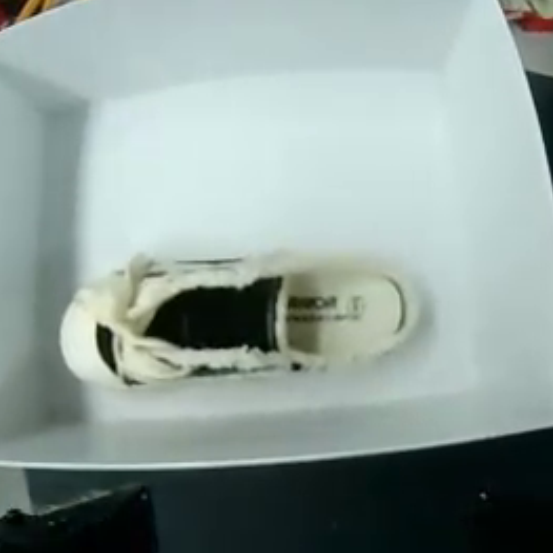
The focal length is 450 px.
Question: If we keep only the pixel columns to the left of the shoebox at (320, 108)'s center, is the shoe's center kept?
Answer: yes

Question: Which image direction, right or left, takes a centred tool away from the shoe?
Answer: right

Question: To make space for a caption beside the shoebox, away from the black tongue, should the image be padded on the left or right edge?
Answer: right

